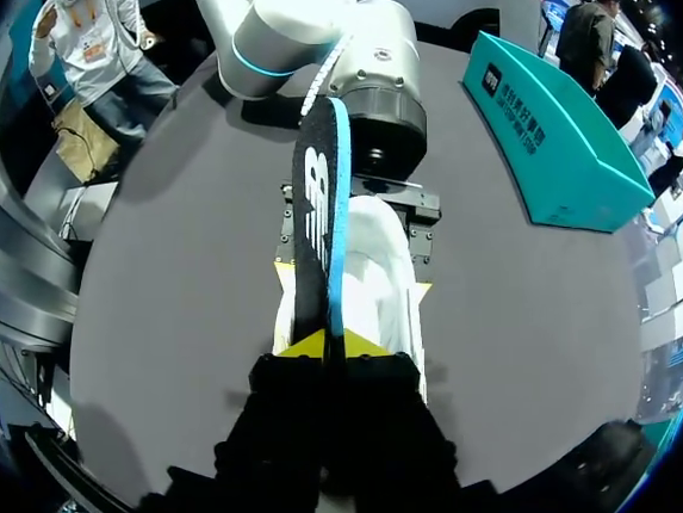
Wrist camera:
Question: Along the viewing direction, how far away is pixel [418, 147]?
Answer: about 144 mm

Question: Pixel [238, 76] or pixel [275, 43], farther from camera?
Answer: pixel [238, 76]

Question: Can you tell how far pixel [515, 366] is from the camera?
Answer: about 204 mm

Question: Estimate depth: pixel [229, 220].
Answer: about 255 mm

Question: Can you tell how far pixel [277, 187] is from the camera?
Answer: about 274 mm

